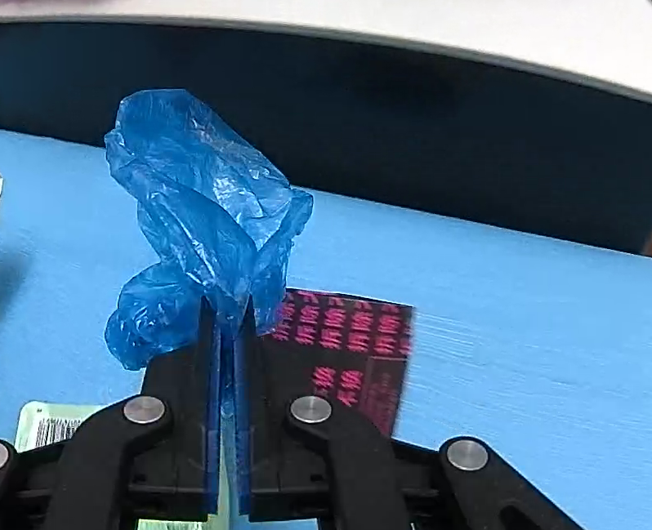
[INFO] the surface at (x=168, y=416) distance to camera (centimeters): 8.0
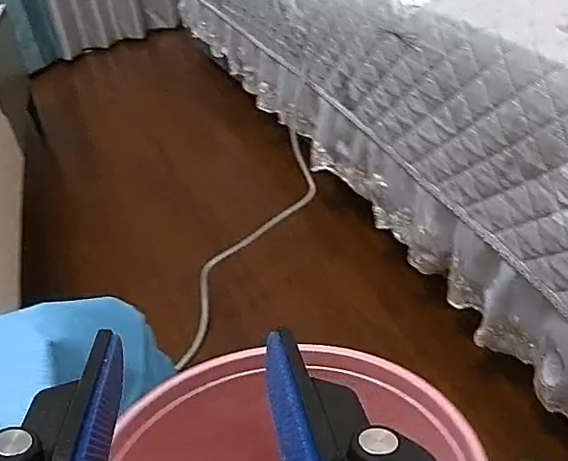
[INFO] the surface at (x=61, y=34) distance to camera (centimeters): 188.3
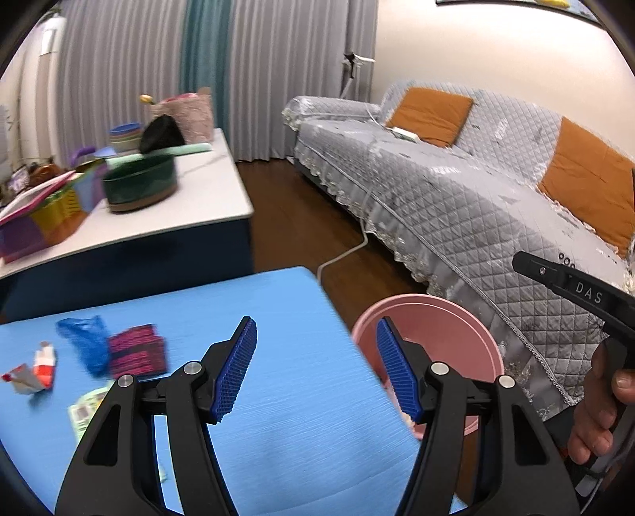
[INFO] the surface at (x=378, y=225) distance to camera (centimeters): 89.6
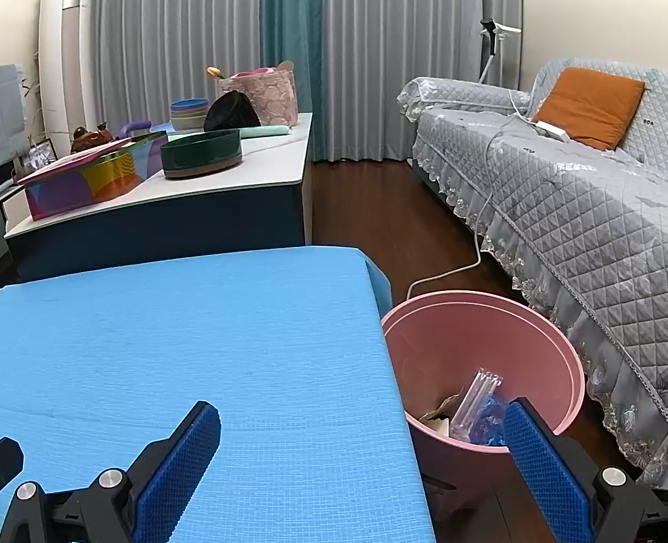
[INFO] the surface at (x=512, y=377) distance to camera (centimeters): 43.6
